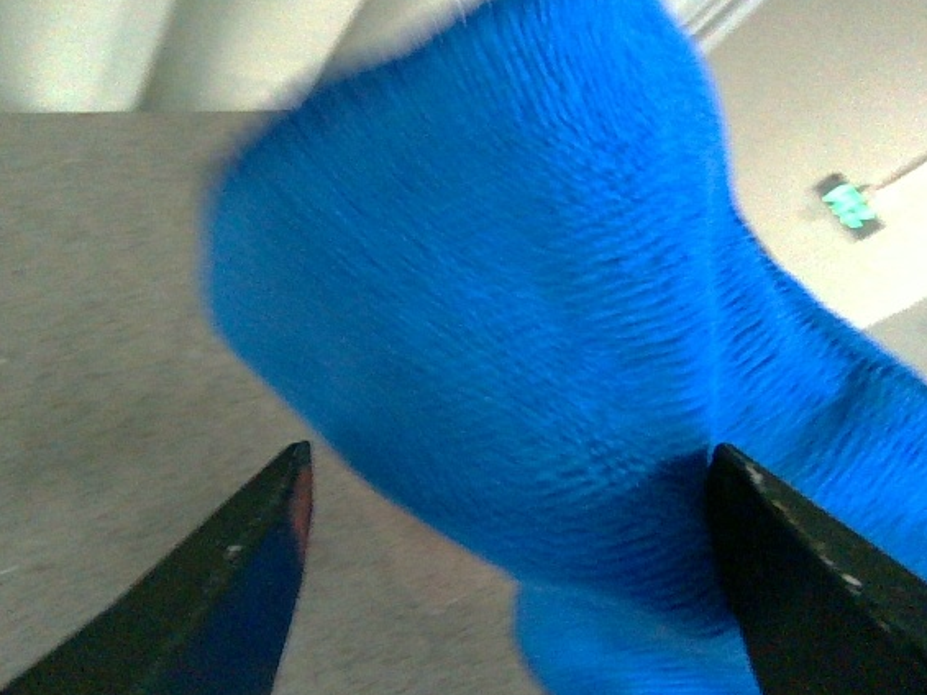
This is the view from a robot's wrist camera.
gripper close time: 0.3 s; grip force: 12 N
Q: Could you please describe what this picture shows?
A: A piece of bright blue fabric is held up close to the camera between dark gripper fingers, with a grey-brown surface below and pale surfaces behind it.
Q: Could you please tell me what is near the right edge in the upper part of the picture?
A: It is a small, blurry green object with dark ends, lying against a pale surface.
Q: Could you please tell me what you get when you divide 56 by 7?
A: Dividing 56 by 7 gives 8.
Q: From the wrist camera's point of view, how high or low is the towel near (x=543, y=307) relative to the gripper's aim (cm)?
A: 2.6 cm up
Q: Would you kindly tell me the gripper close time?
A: 0.3 s
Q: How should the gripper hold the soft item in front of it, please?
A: Pinch the fabric firmly between the fingers and move it slowly so that it doesn't slip or snag.
